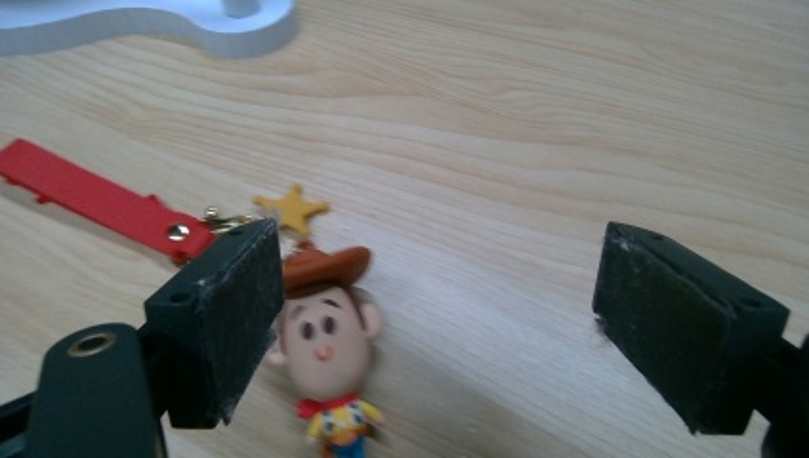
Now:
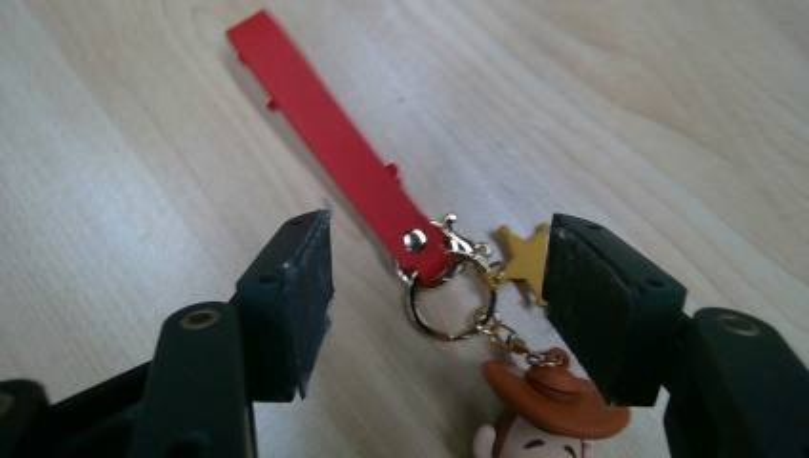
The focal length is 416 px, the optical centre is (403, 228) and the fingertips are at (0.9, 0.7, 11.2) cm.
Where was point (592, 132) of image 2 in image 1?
[314, 119]
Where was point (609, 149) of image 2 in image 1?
[331, 123]
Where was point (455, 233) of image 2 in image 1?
[219, 220]
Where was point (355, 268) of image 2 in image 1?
[140, 281]
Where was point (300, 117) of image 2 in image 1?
[69, 198]
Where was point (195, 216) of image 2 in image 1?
out of view
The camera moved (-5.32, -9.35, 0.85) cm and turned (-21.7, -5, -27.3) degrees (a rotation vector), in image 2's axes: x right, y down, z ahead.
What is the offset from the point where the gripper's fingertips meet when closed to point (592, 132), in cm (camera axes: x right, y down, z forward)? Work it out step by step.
Same point in image 1: (314, 119)
Lens distortion: small
Without the rotation = (314, 119) rotated by (21.7, 5, 27.3) degrees = (450, -98)
Disparity in y = -98 - 132 = -230 px
Pixels from centre = -98 - 228 = -326 px
Depth = (focal length × move down - pixels from centre × move ahead) / disparity = (416 × (-9.35) - (-326) × 0.85) / (-230) = (-3889.6 - (-277.1)) / (-230) = -3612.5 / (-230) = 15.7 cm
Right of the camera = (x - centre x) × depth / focal length = (592 - 403) × 15.7 / 416 = 7.1 cm
Down from the camera = (y - centre y) × depth / focal length = (132 - 228) × 15.7 / 416 = -3.6 cm
From the fingertips = (right, down, depth) - fingertips = (7.1, -3.6, 15.7) - (0.9, 0.7, 11.2) = (6.2, -4.3, 4.5) cm
Between the fingers? no
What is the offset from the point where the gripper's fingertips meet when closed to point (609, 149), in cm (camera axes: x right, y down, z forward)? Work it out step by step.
Same point in image 1: (331, 123)
Lens distortion: small
Without the rotation = (331, 123) rotated by (21.7, 5, 27.3) degrees = (465, -84)
Disparity in y = -84 - 149 = -233 px
Pixels from centre = -84 - 228 = -312 px
Depth = (focal length × move down - pixels from centre × move ahead) / disparity = (416 × (-9.35) - (-312) × 0.85) / (-233) = (-3889.6 - (-265.2)) / (-233) = -3624.4 / (-233) = 15.6 cm
Right of the camera = (x - centre x) × depth / focal length = (609 - 403) × 15.6 / 416 = 7.7 cm
Down from the camera = (y - centre y) × depth / focal length = (149 - 228) × 15.6 / 416 = -3.0 cm
From the fingertips = (right, down, depth) - fingertips = (7.7, -3.0, 15.6) - (0.9, 0.7, 11.2) = (6.8, -3.7, 4.4) cm
Between the fingers? no
